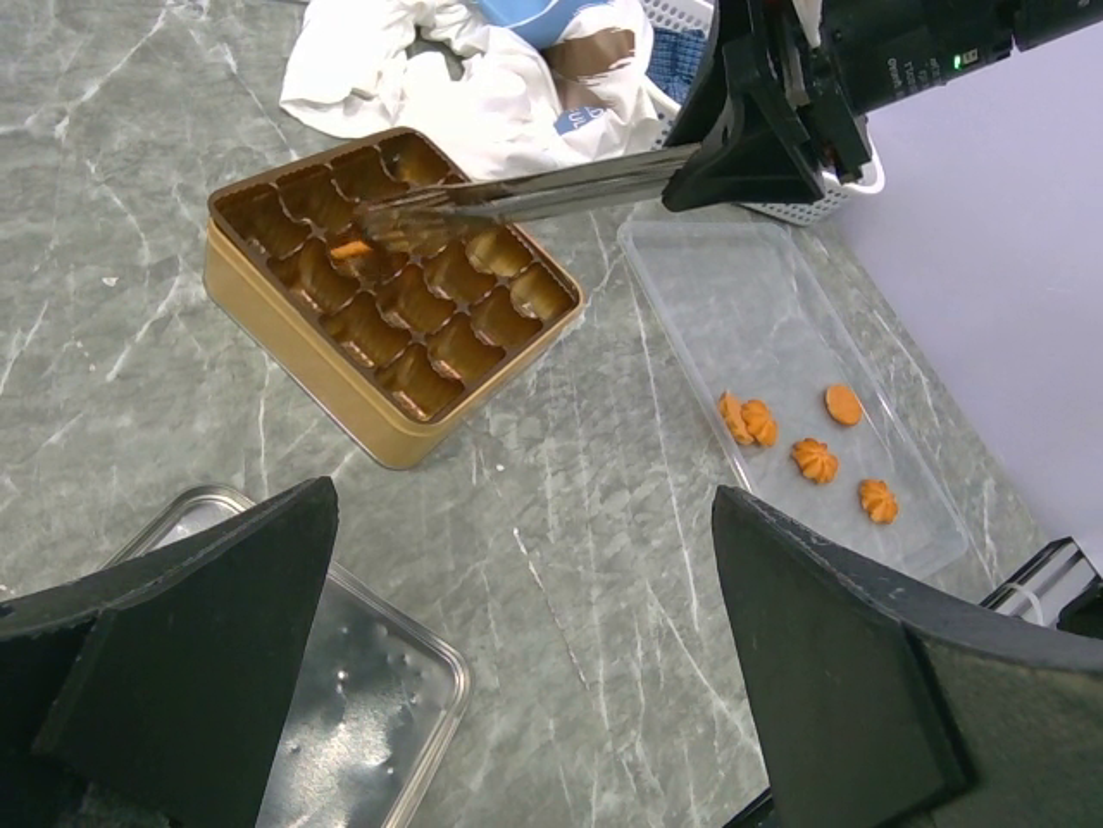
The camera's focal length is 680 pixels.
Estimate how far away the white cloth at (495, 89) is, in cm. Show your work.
Actual size ≈ 30.4 cm
Endpoints: (283, 89), (645, 89)
Apparent size = 645 − 283 = 362 px
Depth = focal length × actual size ÷ apparent size = 680 × 30.4 ÷ 362 = 57.1 cm
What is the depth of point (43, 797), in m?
0.069
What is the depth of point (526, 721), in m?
0.378
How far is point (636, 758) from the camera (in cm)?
39.8
